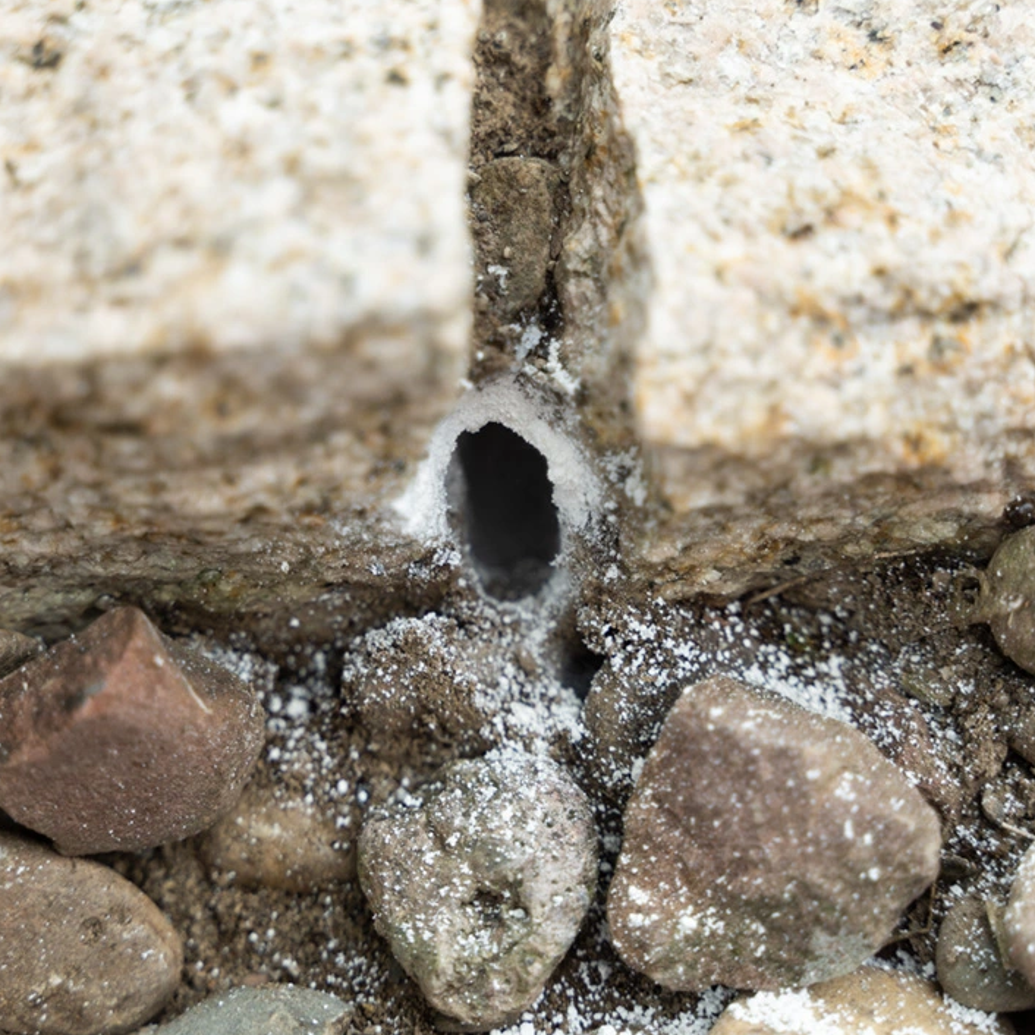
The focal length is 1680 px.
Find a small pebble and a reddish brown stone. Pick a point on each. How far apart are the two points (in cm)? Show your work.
Small pebble: at (764, 845), depth: about 21.5 cm
Reddish brown stone: at (112, 739), depth: about 21.4 cm
Gap in the image plane: about 8.4 cm
Depth gap = 21.5 - 21.4 = 0.1 cm
Distance = sqrt(gap in the image plane^2 + depth gap^2) = sqrt(8.4^2 + 0.1^2) = 8.4 cm
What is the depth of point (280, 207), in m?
0.184
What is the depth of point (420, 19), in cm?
19.8
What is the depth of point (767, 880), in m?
0.215
